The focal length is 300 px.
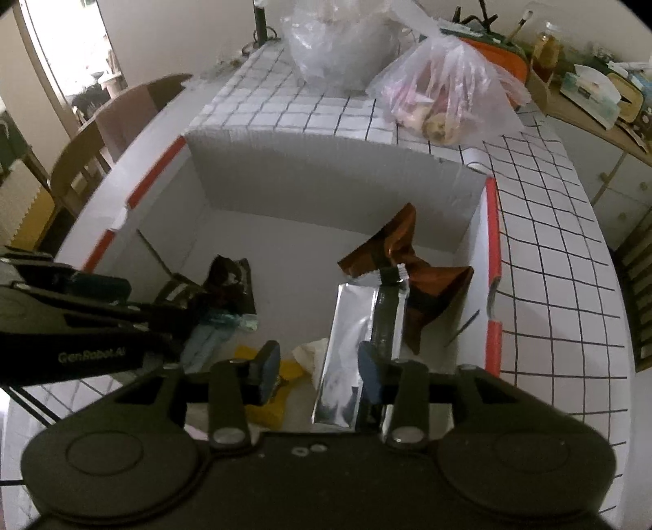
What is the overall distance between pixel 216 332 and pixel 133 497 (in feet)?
0.72

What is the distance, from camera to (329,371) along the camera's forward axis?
0.18m

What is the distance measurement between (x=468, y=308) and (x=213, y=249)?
0.25 metres

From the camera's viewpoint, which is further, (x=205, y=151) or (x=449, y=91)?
(x=449, y=91)

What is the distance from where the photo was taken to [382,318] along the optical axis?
18.9 cm

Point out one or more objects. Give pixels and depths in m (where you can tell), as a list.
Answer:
- pink plastic bag [443,92]: 0.321 m
- yellow packet [270,401]
- tabletop [542,228]: 0.299 m

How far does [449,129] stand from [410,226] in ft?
0.76

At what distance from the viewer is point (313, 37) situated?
0.38 m

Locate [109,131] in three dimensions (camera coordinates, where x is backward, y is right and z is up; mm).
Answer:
(-528, -501, 347)

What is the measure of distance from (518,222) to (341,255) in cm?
22.3

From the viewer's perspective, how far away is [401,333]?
0.601ft

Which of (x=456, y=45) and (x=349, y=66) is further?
(x=349, y=66)

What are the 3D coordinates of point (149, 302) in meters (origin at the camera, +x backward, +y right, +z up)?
(-0.258, -0.165, -0.024)

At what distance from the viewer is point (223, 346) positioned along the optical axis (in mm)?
252

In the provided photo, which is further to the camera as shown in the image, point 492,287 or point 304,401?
point 304,401

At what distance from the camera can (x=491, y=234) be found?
0.574 ft

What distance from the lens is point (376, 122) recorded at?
39.9cm

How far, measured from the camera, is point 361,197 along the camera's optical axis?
10.22 inches
